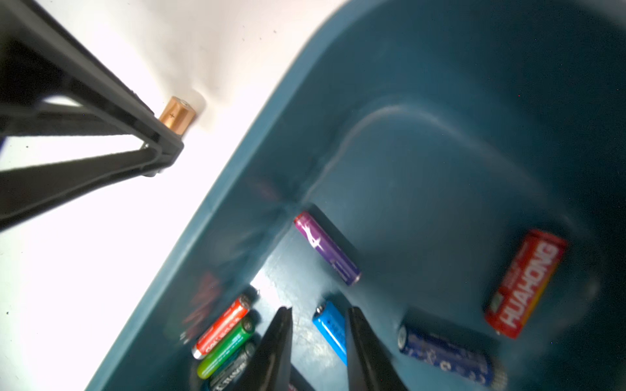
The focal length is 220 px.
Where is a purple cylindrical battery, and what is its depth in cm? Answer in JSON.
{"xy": [307, 225], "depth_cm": 11.8}
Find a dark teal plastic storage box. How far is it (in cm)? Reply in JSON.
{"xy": [440, 126], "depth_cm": 11.0}
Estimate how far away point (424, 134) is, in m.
0.112
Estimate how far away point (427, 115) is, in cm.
11.1
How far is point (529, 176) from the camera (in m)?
0.105
